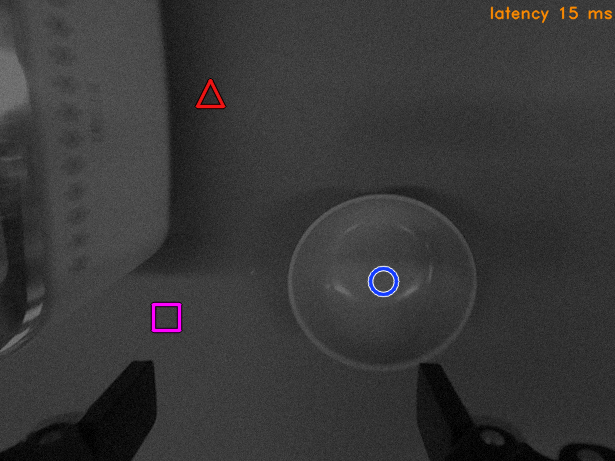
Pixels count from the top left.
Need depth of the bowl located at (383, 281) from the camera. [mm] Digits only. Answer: 361
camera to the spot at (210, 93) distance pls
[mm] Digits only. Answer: 347
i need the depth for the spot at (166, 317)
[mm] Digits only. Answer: 401
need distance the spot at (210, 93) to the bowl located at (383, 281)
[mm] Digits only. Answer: 203
